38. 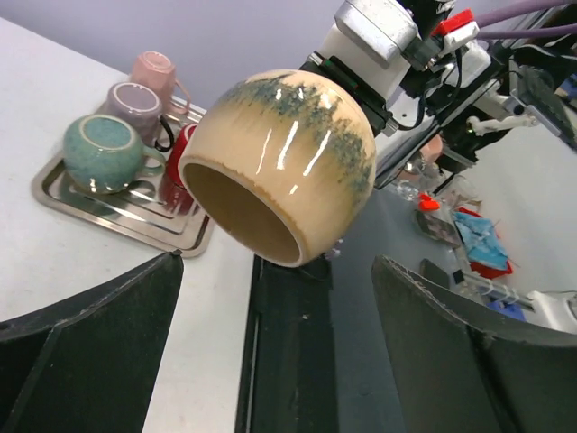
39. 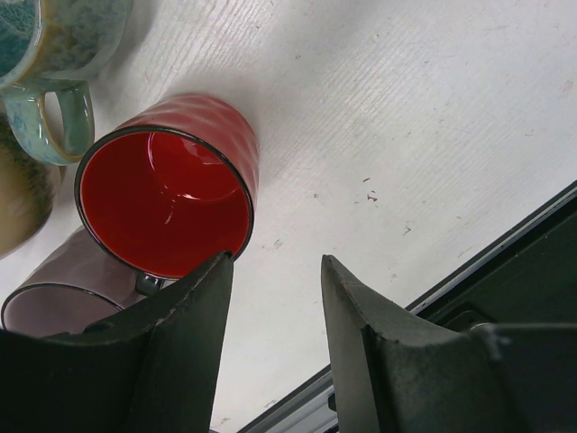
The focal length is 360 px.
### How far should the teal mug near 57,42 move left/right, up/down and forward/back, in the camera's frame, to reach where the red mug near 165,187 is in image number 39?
0.6cm to the right, then 4.8cm down, then 11.3cm forward

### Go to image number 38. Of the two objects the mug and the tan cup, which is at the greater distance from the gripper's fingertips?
The mug

